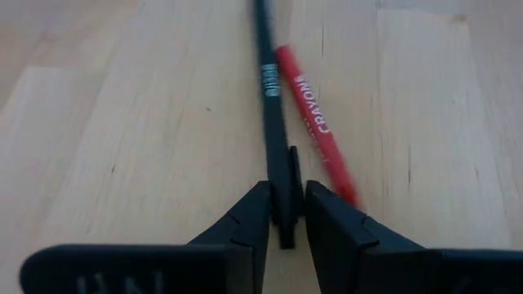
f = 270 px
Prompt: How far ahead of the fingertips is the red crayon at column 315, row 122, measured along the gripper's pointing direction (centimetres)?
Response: 0.7 centimetres

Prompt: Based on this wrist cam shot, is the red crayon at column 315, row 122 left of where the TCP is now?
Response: No

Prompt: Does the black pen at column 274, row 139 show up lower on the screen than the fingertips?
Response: No

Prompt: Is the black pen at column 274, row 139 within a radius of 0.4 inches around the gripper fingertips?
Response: No

